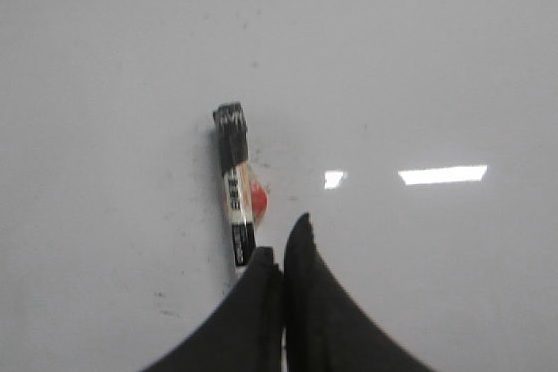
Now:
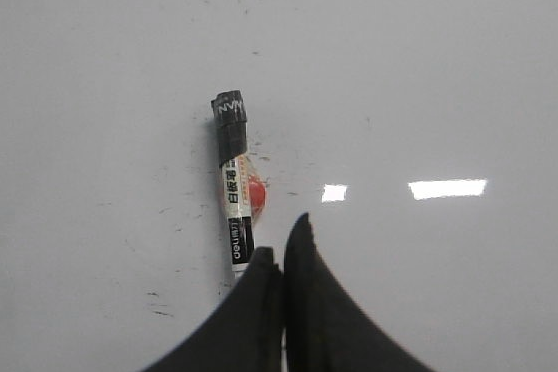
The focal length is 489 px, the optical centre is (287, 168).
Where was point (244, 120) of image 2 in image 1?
[245, 130]
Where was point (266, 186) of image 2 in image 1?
[267, 192]
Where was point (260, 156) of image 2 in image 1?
[261, 164]
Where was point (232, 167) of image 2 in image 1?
[234, 175]
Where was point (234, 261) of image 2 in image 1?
[237, 264]
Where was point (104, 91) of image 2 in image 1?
[109, 102]
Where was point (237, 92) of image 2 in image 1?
[238, 104]
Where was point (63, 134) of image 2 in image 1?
[71, 144]
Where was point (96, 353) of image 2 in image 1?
[107, 353]
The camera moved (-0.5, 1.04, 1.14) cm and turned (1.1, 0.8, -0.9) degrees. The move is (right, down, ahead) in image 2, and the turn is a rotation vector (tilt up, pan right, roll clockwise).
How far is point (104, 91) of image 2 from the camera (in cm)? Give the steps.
Match in image 1: (109, 102)
Lens distortion: small
Corrected for the turn = (109, 102) rotated by (-1.1, -0.8, 0.9) degrees = (103, 108)
Shift in y = 108 − 91 = 17 px
Pixels from centre = 108 − 168 = -60 px
Depth = (focal length × move down − pixels from centre × move ahead) ÷ shift = (489 × 1.04 − (-60) × 1.14) ÷ 17 = (508.56 − (-68.4)) ÷ 17 = 576.96 ÷ 17 = 33.9 cm
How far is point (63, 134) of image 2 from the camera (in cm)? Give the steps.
Match in image 1: (71, 144)
Lens distortion: small
Corrected for the turn = (71, 144) rotated by (-1.1, -0.8, 0.9) degrees = (63, 150)
Shift in y = 150 − 134 = 16 px
Pixels from centre = 150 − 168 = -18 px
Depth = (focal length × move down − pixels from centre × move ahead) ÷ shift = (489 × 1.04 − (-18) × 1.14) ÷ 16 = (508.56 − (-20.52)) ÷ 16 = 529.08 ÷ 16 = 33.1 cm
